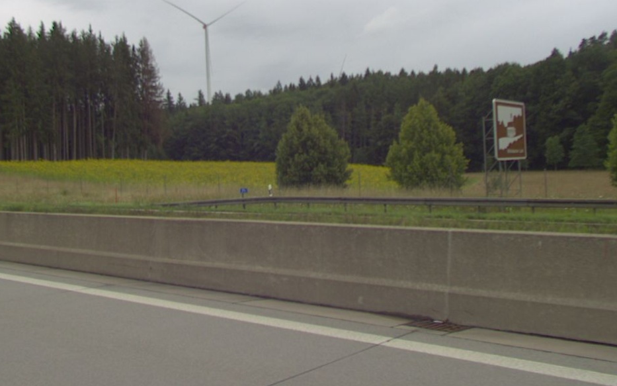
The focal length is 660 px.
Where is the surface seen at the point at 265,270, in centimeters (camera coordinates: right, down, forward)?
(-60, 101, 887)

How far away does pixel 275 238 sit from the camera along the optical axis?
8836 millimetres

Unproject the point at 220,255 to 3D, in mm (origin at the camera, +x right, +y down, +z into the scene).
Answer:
(-1270, 870, 9365)

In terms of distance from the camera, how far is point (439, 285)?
7459mm

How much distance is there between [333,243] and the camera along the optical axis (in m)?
8.26

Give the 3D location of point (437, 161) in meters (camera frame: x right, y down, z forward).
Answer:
(7.39, -1.78, 39.34)

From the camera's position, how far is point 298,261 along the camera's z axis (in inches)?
337

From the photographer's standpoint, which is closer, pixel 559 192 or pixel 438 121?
pixel 559 192

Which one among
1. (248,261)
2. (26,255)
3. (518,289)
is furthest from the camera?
(26,255)

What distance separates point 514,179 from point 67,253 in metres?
22.7

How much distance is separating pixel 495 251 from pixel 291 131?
38812 mm

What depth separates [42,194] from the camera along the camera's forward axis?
52171mm

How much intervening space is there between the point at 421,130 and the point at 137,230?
103ft

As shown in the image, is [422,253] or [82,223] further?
[82,223]

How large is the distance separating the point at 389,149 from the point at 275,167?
1023 cm

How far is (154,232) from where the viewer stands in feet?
33.6

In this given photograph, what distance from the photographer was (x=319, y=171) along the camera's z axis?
4457cm

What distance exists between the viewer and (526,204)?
24874 mm

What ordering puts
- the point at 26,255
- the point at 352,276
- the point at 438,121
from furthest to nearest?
the point at 438,121
the point at 26,255
the point at 352,276

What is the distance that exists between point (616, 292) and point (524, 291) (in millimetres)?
828

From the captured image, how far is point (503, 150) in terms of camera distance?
28.0 m

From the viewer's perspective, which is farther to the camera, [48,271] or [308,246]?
[48,271]

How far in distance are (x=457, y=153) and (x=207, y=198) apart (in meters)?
15.2
